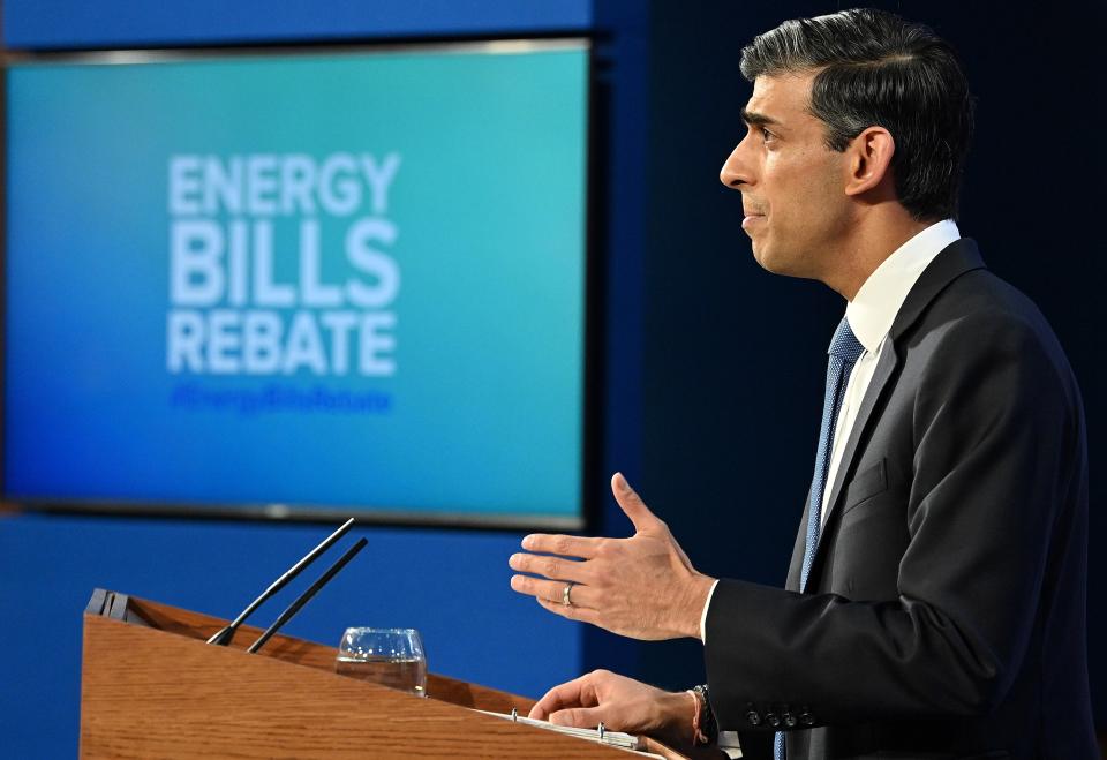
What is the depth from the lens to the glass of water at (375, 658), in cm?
380.0
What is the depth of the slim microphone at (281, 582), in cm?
382.4
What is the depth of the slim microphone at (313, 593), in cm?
381.8
